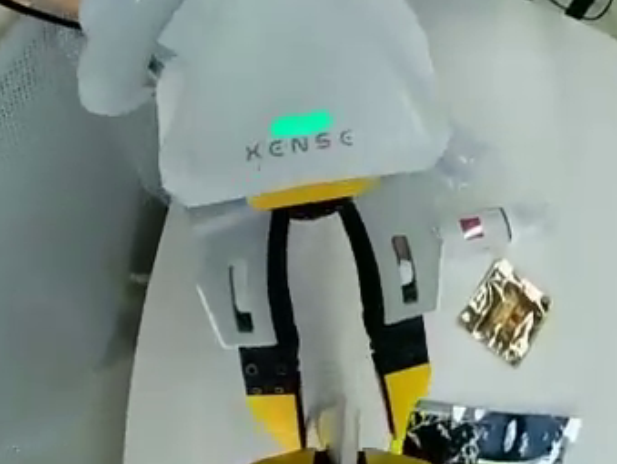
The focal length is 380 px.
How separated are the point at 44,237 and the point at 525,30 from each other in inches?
19.95

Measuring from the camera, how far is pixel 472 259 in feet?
0.90

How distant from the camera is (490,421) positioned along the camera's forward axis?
0.778ft

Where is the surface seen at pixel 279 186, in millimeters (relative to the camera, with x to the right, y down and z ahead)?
(-5, -8, 68)

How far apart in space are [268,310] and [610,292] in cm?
30.2

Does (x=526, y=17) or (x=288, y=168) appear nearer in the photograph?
(x=288, y=168)

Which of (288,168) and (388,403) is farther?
(388,403)

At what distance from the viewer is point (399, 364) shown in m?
0.15

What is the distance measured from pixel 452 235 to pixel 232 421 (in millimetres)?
206

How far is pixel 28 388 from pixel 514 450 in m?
0.37

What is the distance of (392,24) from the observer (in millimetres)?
69

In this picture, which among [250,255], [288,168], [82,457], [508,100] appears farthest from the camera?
[508,100]

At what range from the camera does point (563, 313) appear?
0.26 m

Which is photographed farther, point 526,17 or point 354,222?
point 526,17

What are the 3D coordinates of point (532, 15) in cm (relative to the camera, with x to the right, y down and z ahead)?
(25.7, -27.3, 35.2)

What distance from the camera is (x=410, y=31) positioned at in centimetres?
7.2

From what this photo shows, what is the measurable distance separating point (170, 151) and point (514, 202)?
292mm

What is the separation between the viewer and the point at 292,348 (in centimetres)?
14.6

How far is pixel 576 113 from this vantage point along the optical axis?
0.31m

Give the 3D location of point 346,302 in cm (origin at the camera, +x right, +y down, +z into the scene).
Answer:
(2.7, 5.1, 27.1)

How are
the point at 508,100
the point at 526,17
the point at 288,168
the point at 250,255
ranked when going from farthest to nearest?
the point at 526,17 → the point at 508,100 → the point at 250,255 → the point at 288,168

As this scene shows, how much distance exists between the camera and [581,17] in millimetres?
521

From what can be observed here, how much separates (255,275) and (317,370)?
5.77 inches
